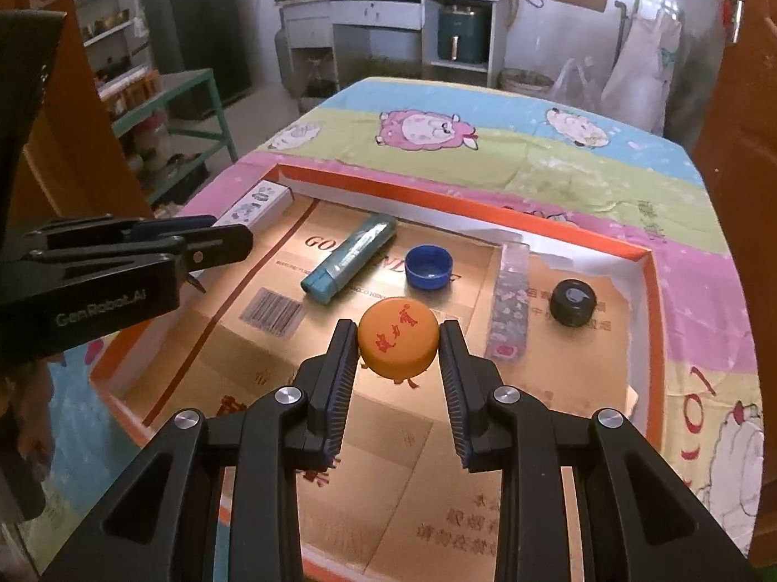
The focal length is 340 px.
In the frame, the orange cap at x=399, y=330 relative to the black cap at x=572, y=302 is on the left.
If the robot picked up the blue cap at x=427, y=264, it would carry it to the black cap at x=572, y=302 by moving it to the right in the frame.
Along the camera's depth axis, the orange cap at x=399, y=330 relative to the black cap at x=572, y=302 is closer.
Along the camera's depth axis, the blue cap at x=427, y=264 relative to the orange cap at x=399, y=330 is farther.
